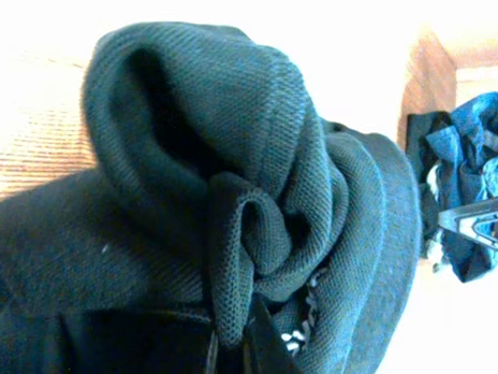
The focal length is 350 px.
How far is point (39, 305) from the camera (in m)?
0.11
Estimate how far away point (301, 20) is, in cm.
33.2
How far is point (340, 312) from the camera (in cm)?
11.8
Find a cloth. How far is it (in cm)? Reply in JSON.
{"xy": [244, 197], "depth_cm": 9.2}
